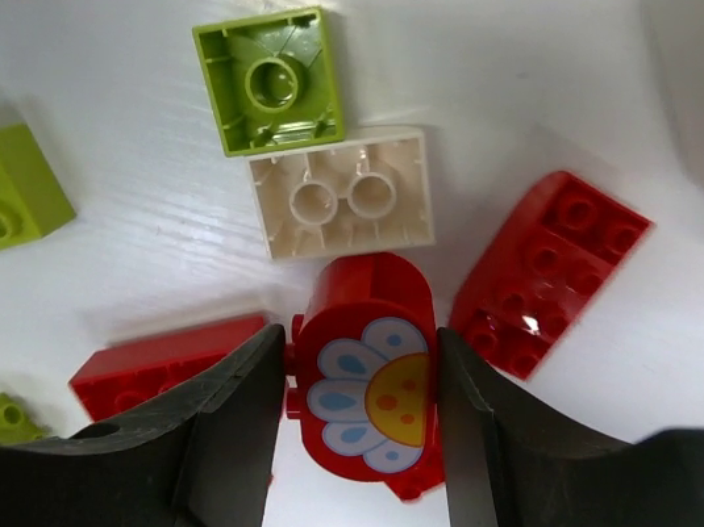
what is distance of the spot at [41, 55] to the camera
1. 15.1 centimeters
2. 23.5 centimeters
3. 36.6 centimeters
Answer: 1. 15.1 centimeters
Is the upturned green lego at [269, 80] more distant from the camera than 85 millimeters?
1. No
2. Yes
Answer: 2. Yes
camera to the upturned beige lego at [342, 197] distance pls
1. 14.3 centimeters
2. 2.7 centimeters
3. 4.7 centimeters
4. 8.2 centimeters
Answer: 1. 14.3 centimeters
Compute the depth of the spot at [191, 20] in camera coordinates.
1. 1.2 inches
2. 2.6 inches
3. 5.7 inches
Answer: 3. 5.7 inches
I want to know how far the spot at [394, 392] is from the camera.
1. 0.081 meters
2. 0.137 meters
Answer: 2. 0.137 meters
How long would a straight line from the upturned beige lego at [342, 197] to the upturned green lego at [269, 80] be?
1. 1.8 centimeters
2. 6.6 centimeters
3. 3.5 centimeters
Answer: 3. 3.5 centimeters
